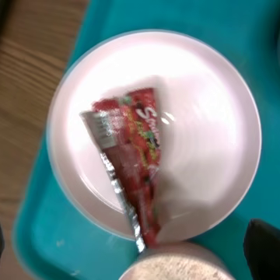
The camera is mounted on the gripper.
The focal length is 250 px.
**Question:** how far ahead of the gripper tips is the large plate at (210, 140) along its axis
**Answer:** 0.135 meters

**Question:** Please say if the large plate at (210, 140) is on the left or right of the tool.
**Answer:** Right

